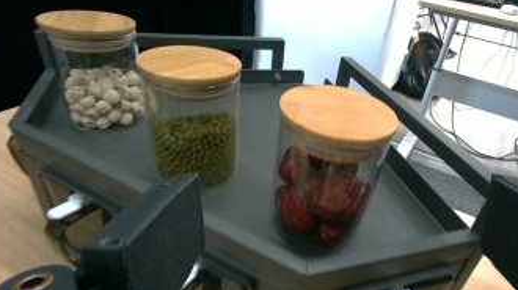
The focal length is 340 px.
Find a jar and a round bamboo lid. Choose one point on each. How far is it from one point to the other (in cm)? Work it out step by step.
Jar: at (190, 74), depth ≈ 20.9 cm
Round bamboo lid: at (336, 116), depth ≈ 18.2 cm
Difference in the image plane ≈ 9.3 cm
Depth difference = 20.9 - 18.2 = 2.7 cm
Straight-line distance = sqrt(difference in the image plane^2 + depth difference^2) = sqrt(9.3^2 + 2.7^2) = 9.7 cm
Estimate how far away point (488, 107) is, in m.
1.717
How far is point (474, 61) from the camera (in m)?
2.391
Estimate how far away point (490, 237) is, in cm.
9.5
